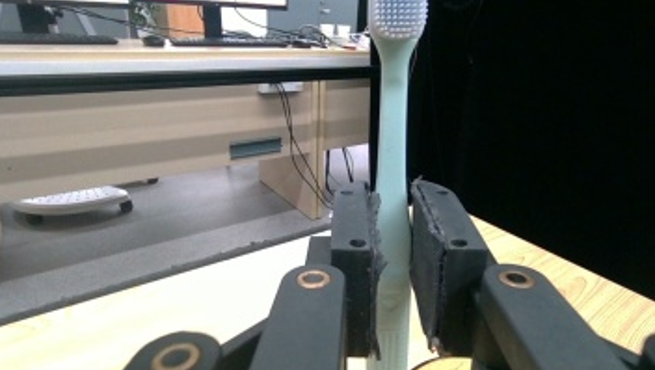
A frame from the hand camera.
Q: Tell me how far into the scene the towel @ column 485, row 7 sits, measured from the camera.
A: not in frame
Q: For the surface at column 86, row 158 and the upright pale toothbrush @ column 393, row 110, whose distance to the camera is larger?
A: the surface at column 86, row 158
